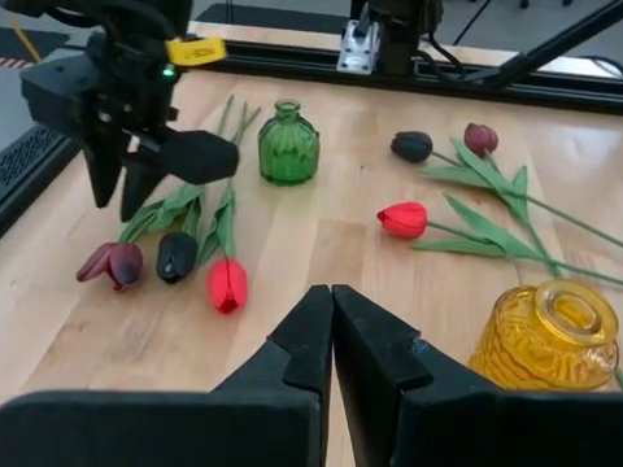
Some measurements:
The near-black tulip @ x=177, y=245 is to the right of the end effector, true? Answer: Nope
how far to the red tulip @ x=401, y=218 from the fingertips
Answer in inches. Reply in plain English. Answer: The Euclidean distance from the gripper fingertips to the red tulip @ x=401, y=218 is 12.0 inches.
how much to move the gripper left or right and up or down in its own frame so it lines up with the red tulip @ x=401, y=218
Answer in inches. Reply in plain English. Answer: The sideways and vertical offset from the gripper's axis to the red tulip @ x=401, y=218 is 3.6 inches to the right and 2.5 inches down.
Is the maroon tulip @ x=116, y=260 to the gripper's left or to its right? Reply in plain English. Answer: The maroon tulip @ x=116, y=260 lies to the gripper's left.
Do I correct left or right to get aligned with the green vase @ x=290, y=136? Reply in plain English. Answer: Aligning the TCP with the green vase @ x=290, y=136 requires a shift to the left.
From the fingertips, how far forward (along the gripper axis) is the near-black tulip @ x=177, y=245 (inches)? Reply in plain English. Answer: In the gripper's forward direction, the gap from the tips to the near-black tulip @ x=177, y=245 measures 9.7 inches.
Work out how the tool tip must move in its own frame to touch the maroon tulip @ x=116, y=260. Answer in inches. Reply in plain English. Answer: The TCP reaches the maroon tulip @ x=116, y=260 after a tool-frame translation of 6.3 inches to the left, 3.3 inches down and 9.1 inches forward.
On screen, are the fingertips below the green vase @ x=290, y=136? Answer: Yep.
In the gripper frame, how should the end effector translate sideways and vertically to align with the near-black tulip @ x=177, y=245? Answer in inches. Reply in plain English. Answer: In the tool frame, pointing the fingers straight at the near-black tulip @ x=177, y=245 calls for a shift of 4.4 inches to the left and 3.0 inches down.
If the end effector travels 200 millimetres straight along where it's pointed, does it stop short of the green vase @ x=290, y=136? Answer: Yep
